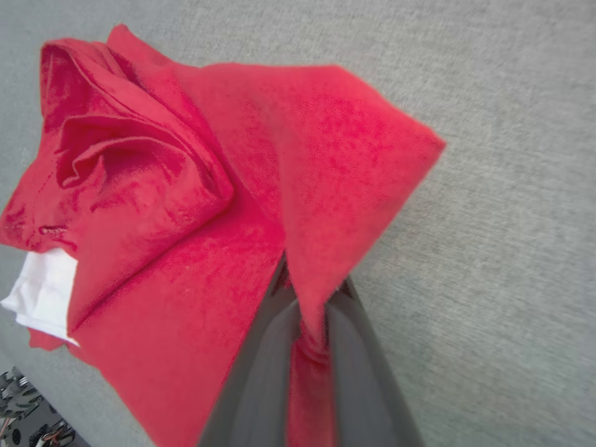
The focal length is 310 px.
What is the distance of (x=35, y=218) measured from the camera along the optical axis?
0.157 metres

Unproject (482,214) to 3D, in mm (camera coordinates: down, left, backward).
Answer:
(-3, -72, -119)

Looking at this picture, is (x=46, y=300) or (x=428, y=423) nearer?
(x=428, y=423)

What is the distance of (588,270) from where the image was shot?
0.105 m

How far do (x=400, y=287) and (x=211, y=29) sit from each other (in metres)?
0.177

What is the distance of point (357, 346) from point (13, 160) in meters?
0.299

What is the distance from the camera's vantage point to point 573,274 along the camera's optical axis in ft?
0.349

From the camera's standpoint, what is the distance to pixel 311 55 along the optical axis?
0.501 ft

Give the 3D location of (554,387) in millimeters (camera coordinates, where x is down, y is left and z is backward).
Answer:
(58, -91, -105)

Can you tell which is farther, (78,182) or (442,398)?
(78,182)

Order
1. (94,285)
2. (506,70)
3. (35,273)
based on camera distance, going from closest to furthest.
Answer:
(506,70) → (94,285) → (35,273)

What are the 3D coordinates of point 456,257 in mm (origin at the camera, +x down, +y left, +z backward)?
(13, -62, -120)

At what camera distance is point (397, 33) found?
0.141 metres

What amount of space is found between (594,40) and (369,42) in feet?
0.298

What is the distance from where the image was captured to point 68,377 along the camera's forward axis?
0.196m

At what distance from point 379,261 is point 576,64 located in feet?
0.365

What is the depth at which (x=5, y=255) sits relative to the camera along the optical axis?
0.229 metres

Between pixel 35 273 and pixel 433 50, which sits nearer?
pixel 433 50

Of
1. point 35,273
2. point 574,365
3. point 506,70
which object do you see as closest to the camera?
point 574,365

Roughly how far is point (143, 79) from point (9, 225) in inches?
4.28

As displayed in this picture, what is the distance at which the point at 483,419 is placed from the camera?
0.111m

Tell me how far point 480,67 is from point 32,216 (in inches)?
9.04

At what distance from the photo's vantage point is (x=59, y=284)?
0.165 metres
